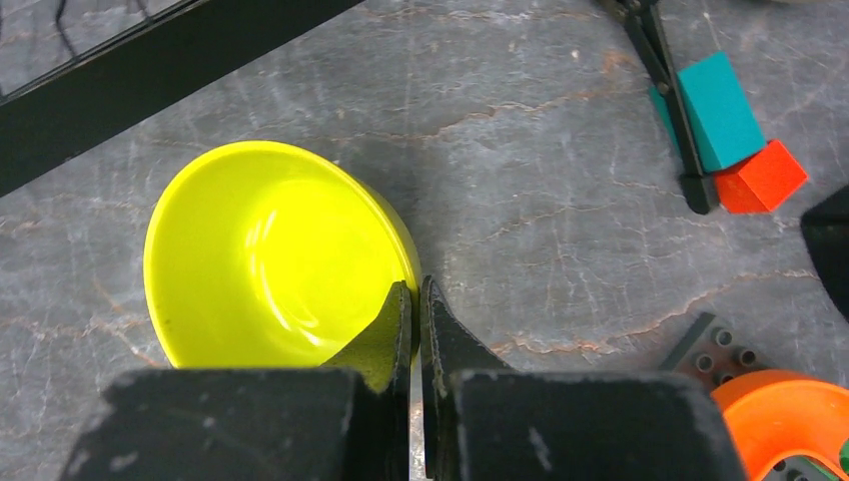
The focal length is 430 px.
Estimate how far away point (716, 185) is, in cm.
21.7
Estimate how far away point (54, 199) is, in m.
0.21
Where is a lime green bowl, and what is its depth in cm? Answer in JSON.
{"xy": [281, 250], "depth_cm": 19.2}
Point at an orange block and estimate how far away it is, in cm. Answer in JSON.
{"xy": [762, 180], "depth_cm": 20.0}
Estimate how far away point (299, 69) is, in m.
0.21
